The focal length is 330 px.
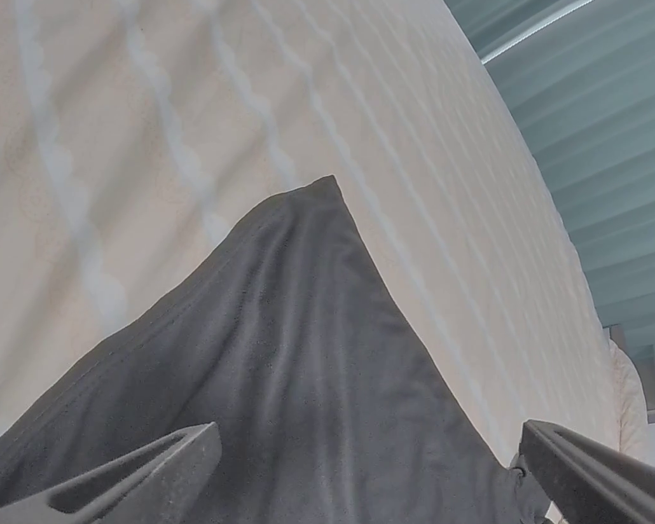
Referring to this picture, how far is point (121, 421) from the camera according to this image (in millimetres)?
130

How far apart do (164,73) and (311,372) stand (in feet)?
0.730

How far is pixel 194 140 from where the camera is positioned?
20.4cm

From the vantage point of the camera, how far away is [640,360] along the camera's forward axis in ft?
3.934

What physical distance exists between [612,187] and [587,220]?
7.06 inches

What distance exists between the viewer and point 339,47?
355mm

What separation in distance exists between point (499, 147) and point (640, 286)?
117.9 centimetres

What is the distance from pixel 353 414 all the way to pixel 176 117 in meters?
0.229

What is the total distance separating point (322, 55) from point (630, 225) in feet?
4.828

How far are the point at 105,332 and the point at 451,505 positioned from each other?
0.976ft

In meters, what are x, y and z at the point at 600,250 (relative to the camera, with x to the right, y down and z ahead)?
(1.211, -0.058, 1.173)

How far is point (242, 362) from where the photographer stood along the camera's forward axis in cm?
17.6

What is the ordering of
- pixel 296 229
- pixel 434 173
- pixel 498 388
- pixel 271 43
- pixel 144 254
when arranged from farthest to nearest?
pixel 434 173
pixel 498 388
pixel 271 43
pixel 296 229
pixel 144 254

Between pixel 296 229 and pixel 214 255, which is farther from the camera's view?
pixel 296 229

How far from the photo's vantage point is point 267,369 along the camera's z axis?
0.183 m

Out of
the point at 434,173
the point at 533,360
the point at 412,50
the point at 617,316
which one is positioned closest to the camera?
the point at 434,173

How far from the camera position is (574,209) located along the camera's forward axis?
1.186 m

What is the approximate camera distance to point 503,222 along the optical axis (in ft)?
1.734

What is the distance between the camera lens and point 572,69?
96.1 centimetres

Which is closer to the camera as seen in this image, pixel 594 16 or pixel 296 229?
pixel 296 229

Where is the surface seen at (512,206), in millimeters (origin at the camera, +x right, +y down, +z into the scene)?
(373, -114, 599)

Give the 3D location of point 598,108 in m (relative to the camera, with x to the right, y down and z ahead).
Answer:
(1.042, -0.618, 0.962)

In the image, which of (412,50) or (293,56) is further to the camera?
(412,50)
